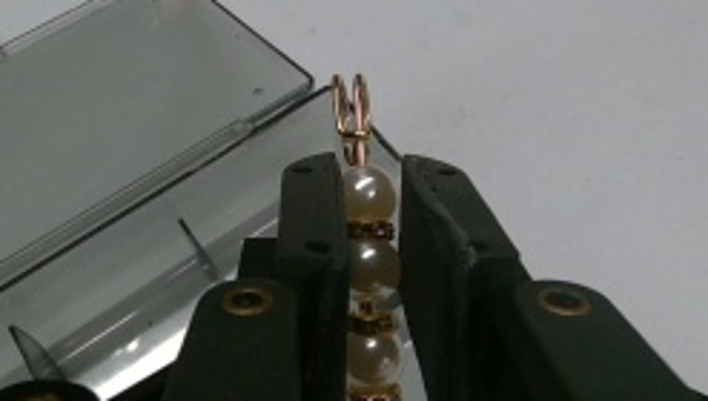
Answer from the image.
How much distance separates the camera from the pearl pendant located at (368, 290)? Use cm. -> approximately 10.7 centimeters
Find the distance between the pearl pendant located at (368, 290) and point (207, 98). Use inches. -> approximately 5.7 inches
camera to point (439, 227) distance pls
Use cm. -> approximately 9.0 centimeters
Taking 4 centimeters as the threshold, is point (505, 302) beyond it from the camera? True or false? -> true
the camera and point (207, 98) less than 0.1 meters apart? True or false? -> false
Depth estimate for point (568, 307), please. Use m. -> approximately 0.075 meters
